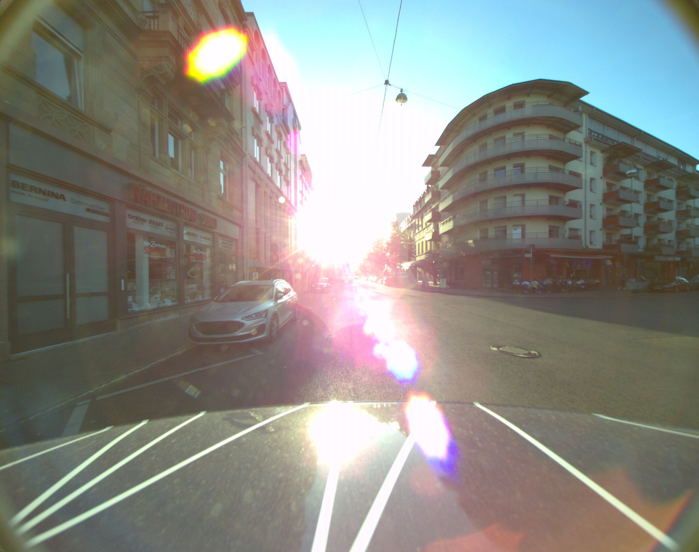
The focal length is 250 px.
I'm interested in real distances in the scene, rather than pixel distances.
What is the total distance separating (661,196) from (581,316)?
4188 centimetres

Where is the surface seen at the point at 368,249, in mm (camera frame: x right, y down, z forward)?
(4952, -8101, 67645)

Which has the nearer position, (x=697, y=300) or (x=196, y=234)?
(x=196, y=234)

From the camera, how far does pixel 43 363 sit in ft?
15.5

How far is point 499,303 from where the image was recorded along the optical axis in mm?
13797

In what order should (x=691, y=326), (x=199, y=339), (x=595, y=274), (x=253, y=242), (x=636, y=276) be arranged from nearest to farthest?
(x=199, y=339)
(x=691, y=326)
(x=253, y=242)
(x=595, y=274)
(x=636, y=276)

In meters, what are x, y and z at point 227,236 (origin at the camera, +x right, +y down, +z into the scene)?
(-6.31, -2.16, 12.53)

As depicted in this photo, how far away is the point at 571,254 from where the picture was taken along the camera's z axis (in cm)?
2289

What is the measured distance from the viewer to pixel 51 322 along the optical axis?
207 inches

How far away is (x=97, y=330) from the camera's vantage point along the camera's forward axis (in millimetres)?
6155

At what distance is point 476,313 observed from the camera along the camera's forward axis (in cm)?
1033

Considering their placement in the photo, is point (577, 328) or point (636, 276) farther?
point (636, 276)

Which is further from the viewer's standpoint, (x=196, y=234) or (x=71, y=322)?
(x=196, y=234)

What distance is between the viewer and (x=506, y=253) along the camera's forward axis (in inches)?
875

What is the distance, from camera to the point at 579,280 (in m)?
22.0

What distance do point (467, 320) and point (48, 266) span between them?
11.3m

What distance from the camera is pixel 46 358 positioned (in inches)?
198

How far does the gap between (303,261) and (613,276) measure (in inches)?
1458

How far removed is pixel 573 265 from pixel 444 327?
2538cm

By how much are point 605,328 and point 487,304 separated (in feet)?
18.9

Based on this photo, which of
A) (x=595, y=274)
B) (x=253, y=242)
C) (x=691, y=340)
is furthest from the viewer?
(x=595, y=274)

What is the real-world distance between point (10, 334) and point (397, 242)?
40.3 metres

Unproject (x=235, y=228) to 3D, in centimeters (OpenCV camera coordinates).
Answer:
(-621, -268, 1320)
